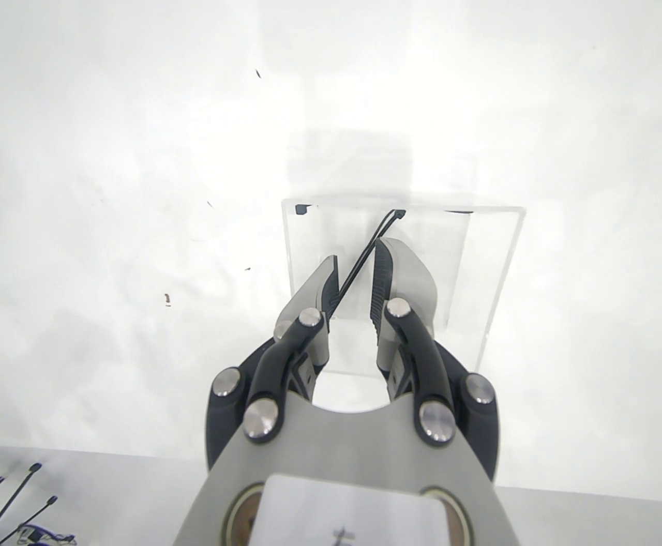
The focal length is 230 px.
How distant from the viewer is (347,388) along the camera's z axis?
18.7 centimetres

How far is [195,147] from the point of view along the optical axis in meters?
0.128

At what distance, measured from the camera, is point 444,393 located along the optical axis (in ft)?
0.195

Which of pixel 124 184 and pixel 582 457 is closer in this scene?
pixel 124 184

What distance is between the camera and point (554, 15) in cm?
9.0

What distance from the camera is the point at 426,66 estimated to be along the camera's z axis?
0.333 ft

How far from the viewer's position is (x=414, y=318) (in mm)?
80

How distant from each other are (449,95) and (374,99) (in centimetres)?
3.4

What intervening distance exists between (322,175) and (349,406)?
0.185 m

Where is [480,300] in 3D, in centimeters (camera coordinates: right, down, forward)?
(8.0, 2.7, 14.1)

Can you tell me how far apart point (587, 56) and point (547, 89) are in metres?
0.016

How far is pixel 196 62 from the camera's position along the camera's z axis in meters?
0.113

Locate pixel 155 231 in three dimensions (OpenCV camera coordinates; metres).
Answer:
(-0.129, -0.016, 0.153)

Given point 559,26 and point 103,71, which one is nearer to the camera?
point 559,26

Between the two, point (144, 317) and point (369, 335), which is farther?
point (144, 317)

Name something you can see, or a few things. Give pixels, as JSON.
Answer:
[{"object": "clear acrylic block", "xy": [496, 269]}]

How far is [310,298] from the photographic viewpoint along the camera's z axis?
0.098 metres

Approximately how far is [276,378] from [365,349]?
4.50 inches
